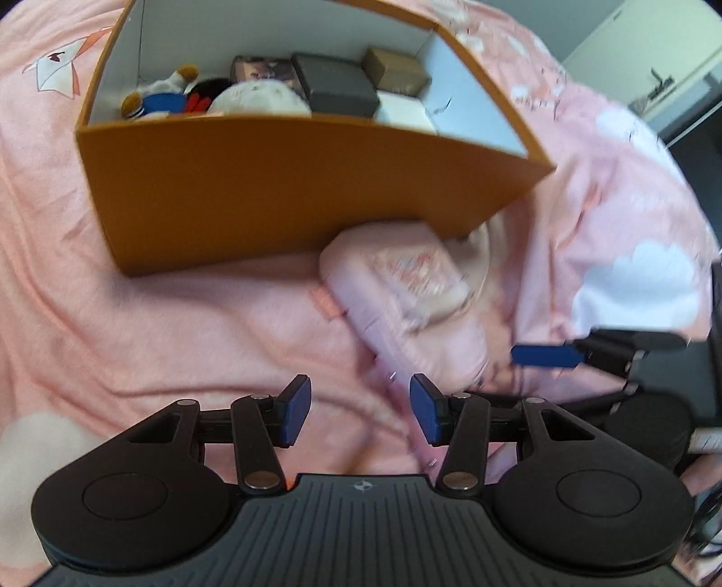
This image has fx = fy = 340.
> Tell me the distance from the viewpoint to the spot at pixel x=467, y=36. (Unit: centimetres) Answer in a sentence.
From where the picture was taken, the spot at pixel x=467, y=36 is about 51.5 centimetres away.
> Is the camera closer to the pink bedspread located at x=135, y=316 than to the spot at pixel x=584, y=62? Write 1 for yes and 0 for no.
1
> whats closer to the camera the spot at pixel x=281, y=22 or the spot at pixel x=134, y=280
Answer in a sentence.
Of the spot at pixel x=281, y=22 and the spot at pixel x=134, y=280, nearest the camera position is the spot at pixel x=134, y=280.
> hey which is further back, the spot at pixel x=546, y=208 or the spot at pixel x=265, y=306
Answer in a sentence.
Between the spot at pixel x=546, y=208 and the spot at pixel x=265, y=306, the greater distance from the camera belongs to the spot at pixel x=546, y=208.
